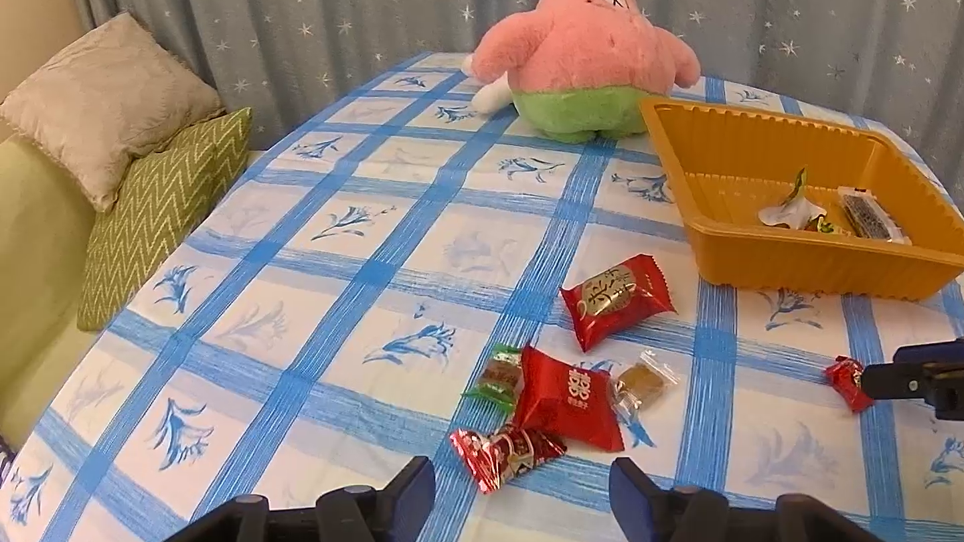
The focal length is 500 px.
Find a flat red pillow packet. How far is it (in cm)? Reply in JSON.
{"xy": [566, 406], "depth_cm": 23.8}
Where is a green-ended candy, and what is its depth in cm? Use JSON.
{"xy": [501, 377], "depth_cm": 27.0}
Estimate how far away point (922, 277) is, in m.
0.286
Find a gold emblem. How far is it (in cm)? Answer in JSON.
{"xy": [616, 299], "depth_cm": 28.5}
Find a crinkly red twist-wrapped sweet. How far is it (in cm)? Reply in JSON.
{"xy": [506, 449], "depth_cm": 23.3}
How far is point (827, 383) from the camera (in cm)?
27.5
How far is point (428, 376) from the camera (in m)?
0.289
